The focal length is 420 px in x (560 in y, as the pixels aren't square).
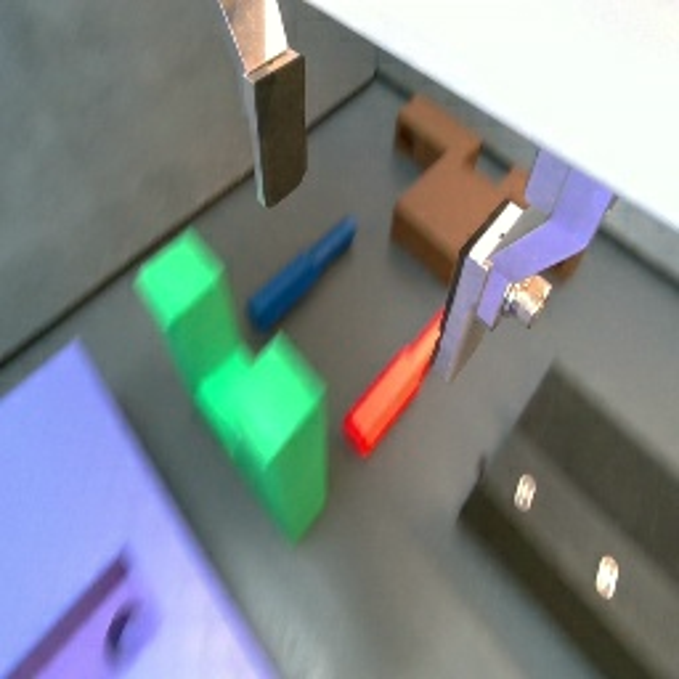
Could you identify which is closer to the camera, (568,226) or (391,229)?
(568,226)

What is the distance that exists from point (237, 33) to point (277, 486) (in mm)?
130

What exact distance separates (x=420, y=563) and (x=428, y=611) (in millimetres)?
19

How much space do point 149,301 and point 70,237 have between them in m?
0.160

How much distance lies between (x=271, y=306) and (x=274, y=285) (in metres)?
0.012

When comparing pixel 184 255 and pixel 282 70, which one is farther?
pixel 184 255

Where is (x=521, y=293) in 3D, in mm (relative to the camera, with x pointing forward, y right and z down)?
(109, 50, -10)

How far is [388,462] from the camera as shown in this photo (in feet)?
0.859

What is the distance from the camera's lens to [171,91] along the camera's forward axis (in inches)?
13.10

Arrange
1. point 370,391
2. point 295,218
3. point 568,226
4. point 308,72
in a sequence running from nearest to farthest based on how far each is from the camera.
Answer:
point 568,226, point 370,391, point 295,218, point 308,72

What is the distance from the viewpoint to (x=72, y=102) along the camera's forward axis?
0.298 meters

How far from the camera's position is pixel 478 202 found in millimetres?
321

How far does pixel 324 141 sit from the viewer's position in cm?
40.3

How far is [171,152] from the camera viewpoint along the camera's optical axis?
1.107ft

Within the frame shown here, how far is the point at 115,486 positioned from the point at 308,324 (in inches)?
6.02

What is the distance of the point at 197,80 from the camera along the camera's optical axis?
0.343 m

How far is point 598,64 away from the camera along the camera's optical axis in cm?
6.2

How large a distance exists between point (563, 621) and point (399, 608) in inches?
3.29

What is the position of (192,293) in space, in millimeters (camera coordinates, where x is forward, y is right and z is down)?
(193, -65, -17)

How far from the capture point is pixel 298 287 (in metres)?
0.306

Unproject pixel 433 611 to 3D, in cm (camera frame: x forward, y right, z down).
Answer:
(22.5, 5.6, 11.0)

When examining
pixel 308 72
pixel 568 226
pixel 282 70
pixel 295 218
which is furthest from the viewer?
pixel 308 72
